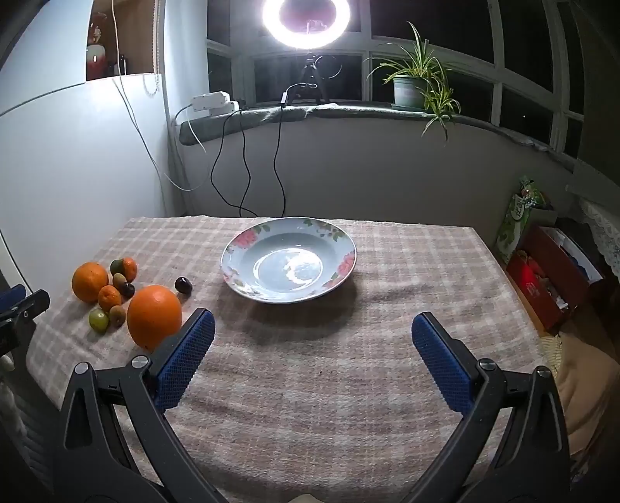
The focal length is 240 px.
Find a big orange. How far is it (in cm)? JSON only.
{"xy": [154, 313], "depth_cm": 19.7}
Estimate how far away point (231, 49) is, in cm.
92.4
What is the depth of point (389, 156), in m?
0.624
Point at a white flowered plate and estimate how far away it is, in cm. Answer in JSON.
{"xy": [295, 259], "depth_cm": 34.1}
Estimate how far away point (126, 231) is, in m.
0.442
